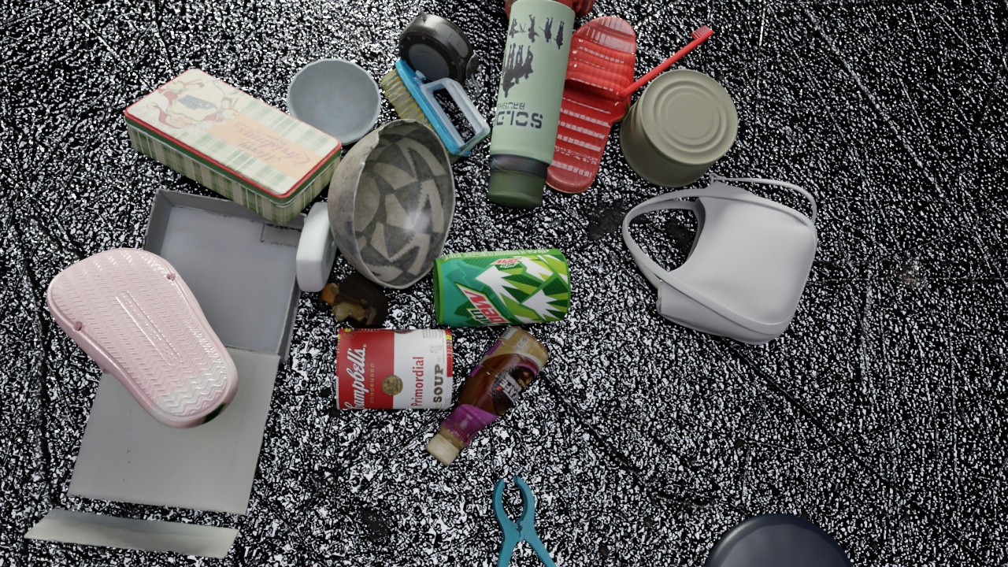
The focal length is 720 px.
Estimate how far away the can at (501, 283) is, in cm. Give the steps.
Edge pixels: (433, 291), (570, 285)
Physical size parallel to the image plane ≈ 15.3 cm
Size in pixels = √((570 - 433)² + (291 - 285)²) = 137 px
Distance from the camera = focal length × physical size / size in pixels = 720 × 15.3 / 137 = 80.4 cm
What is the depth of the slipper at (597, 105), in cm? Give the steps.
Edge pixels: (610, 16), (579, 193)
Physical size parallel to the image plane ≈ 22.2 cm
Size in pixels = √((610 - 579)² + (193 - 16)²) = 180 px
Distance from the camera = focal length × physical size / size in pixels = 720 × 22.2 / 180 = 88.8 cm
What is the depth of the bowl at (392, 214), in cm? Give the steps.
Edge pixels: (392, 121), (392, 288)
Physical size parallel to the image plane ≈ 18.2 cm
Size in pixels = 288 - 121 = 167 px
Distance from the camera = focal length × physical size / size in pixels = 720 × 18.2 / 167 = 78.5 cm
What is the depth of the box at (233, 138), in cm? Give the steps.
Edge pixels: (141, 98), (322, 190)
Physical size parallel to the image plane ≈ 22.0 cm
Size in pixels = √((322 - 141)² + (190 - 98)²) = 203 px
Distance from the camera = focal length × physical size / size in pixels = 720 × 22.0 / 203 = 78.0 cm
